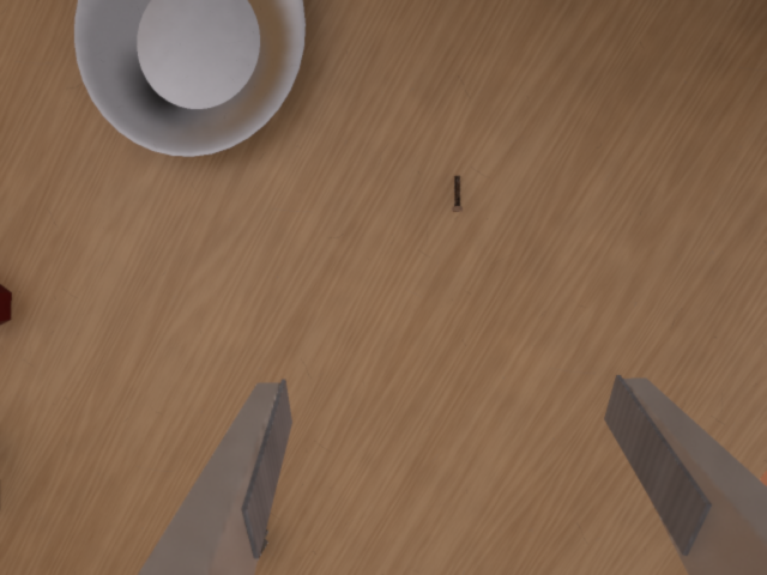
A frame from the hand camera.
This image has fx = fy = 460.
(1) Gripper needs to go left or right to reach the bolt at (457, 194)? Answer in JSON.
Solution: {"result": "right"}
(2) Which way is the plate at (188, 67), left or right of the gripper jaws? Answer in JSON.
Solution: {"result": "left"}
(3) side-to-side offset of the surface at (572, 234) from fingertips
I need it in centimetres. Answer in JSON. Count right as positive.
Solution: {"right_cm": 9.2}
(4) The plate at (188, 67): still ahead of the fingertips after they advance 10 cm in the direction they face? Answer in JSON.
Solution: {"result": true}
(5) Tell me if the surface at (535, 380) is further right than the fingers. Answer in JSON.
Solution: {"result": true}
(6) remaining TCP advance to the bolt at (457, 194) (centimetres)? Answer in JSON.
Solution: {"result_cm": 17.3}
